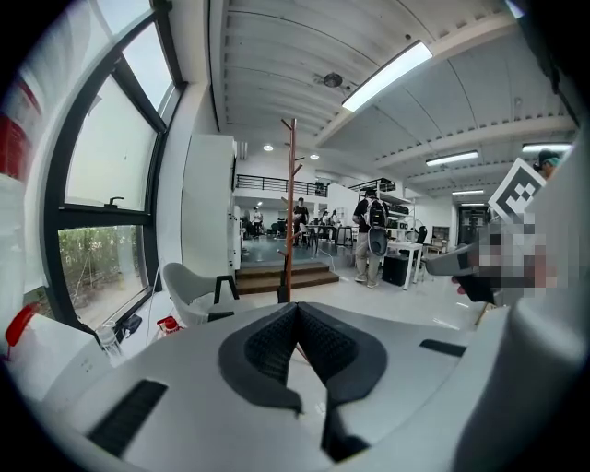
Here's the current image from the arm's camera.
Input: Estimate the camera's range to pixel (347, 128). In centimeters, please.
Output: roughly 210.9cm
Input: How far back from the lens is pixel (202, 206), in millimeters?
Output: roughly 1055mm
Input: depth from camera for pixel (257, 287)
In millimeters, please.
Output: roughly 1895mm
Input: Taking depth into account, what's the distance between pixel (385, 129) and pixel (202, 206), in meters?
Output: roughly 3.111m
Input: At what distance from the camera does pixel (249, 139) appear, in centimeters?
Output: roughly 216.7cm
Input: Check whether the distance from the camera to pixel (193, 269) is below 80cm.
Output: no
